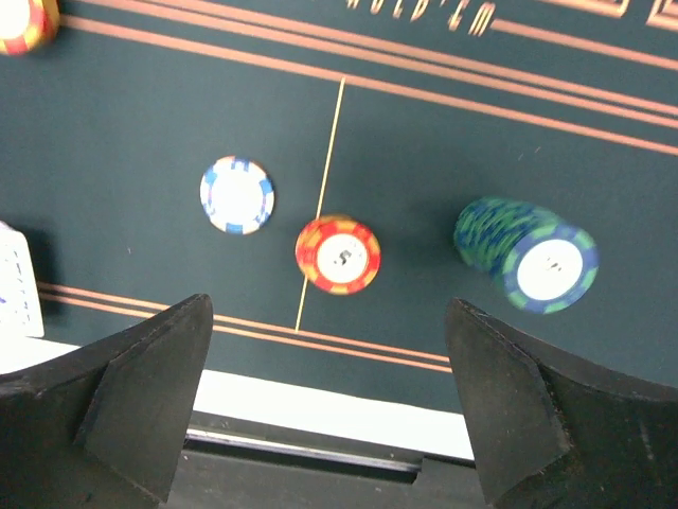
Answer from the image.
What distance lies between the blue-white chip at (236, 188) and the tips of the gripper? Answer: The fingertips are 10.8 cm from the blue-white chip at (236, 188).
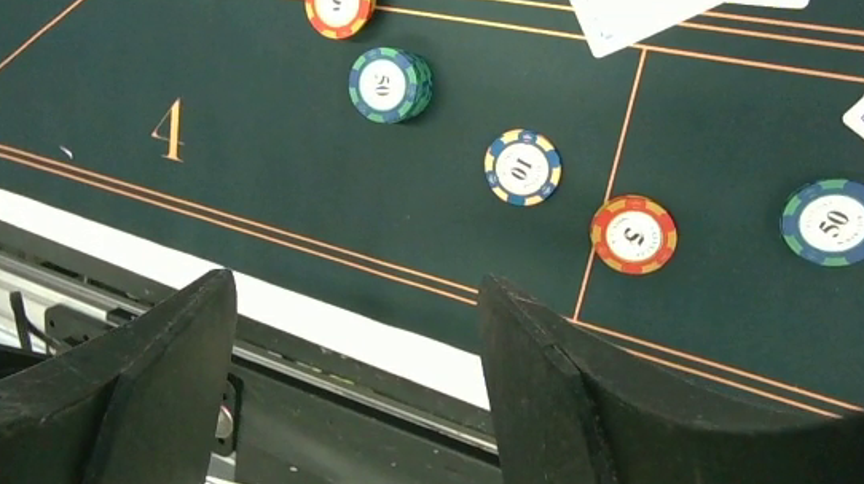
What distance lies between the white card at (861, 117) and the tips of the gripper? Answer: The fingertips are 26.1 cm from the white card at (861, 117).
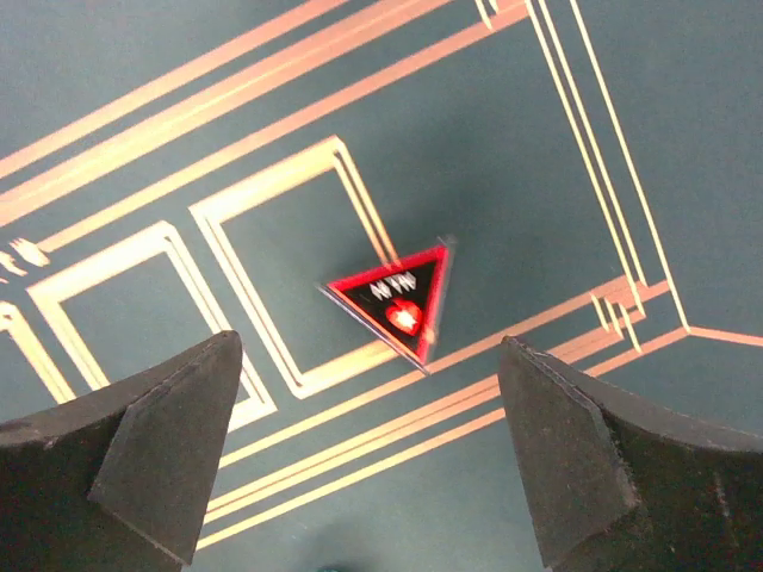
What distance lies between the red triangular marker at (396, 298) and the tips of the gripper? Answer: The fingertips are 8.1 cm from the red triangular marker at (396, 298).
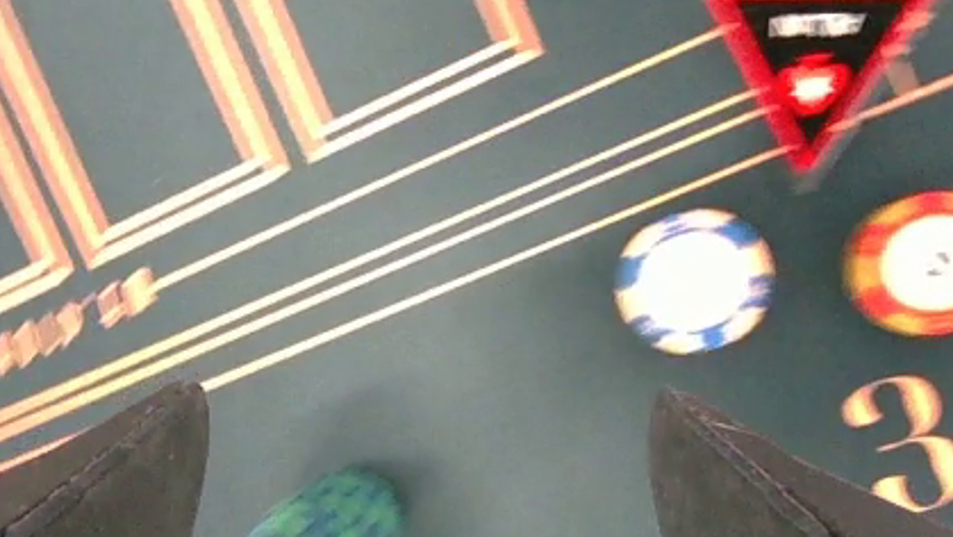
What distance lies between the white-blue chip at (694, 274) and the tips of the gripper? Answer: The fingertips are 13.1 cm from the white-blue chip at (694, 274).
